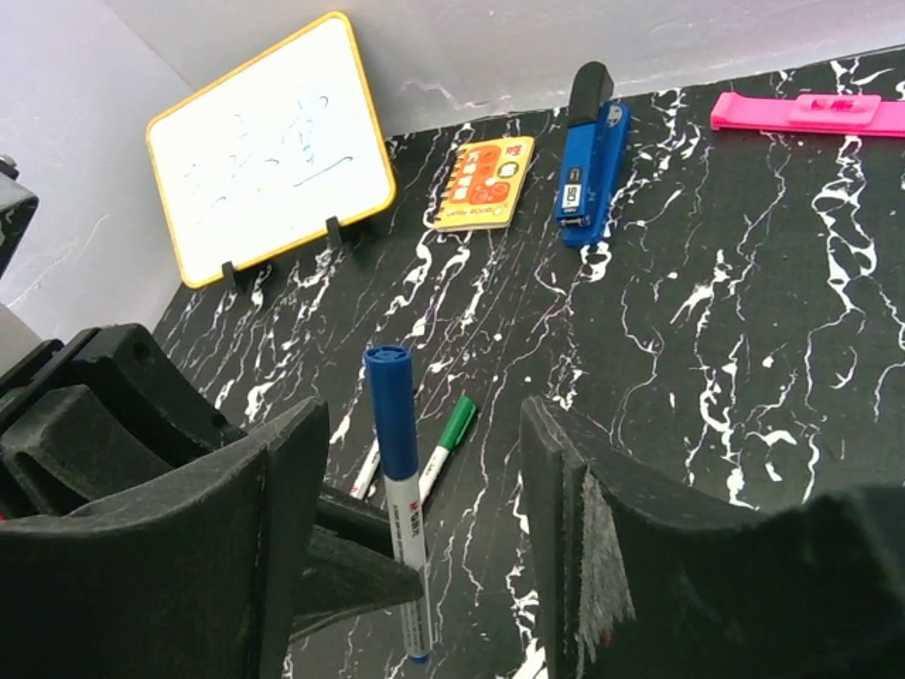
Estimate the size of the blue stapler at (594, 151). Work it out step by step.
Physical span ≈ 14.7 cm
Edges: (582, 245), (605, 68)
Span in pixels = sqrt((605 - 582)^2 + (245 - 68)^2) = 178 px
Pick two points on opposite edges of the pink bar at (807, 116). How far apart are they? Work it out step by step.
Physical span ≈ 2.8 cm
Edges: (807, 131), (809, 93)
Span in pixels = sqrt((809 - 807)^2 + (131 - 93)^2) = 38 px
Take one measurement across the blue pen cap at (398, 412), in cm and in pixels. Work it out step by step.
Physical span ≈ 1.1 cm
Edges: (373, 416), (412, 410)
Span in pixels = sqrt((412 - 373)^2 + (416 - 410)^2) = 39 px
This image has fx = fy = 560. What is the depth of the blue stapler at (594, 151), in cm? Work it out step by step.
Depth = focal length * physical span / span in pixels = 560 * 14.7 / 178 = 46.2 cm
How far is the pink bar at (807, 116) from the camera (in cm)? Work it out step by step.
Depth = focal length * physical span / span in pixels = 560 * 2.8 / 38 = 41.3 cm
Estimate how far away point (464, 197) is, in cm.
52.3
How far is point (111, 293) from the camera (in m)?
0.693
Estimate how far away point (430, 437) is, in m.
0.423
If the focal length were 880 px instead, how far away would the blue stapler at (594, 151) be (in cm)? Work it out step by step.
Depth = focal length * physical span / span in pixels = 880 * 14.7 / 178 = 72.7 cm
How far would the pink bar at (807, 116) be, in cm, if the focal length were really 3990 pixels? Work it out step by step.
Depth = focal length * physical span / span in pixels = 3990 * 2.8 / 38 = 294.0 cm
